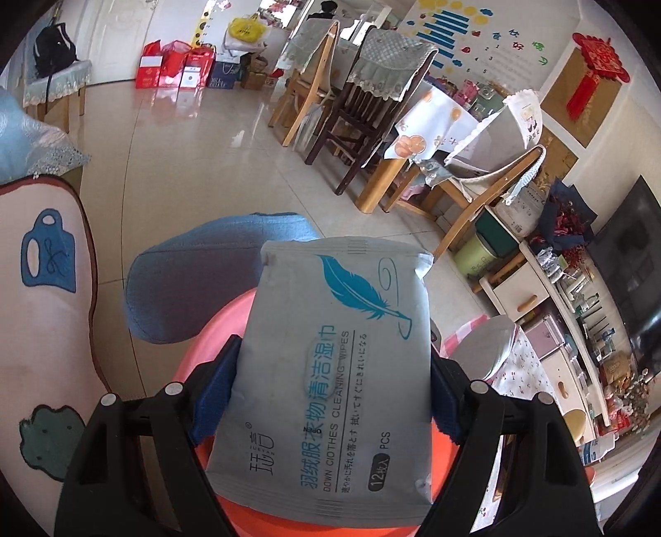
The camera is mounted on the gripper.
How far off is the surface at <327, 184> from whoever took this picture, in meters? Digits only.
1.376

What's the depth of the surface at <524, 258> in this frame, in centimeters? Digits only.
109.6

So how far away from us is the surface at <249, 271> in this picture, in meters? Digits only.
0.262

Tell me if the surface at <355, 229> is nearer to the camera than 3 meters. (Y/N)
Y.

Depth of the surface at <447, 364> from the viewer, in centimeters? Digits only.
8.6

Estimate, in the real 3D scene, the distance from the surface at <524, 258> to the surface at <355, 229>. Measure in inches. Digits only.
38.4

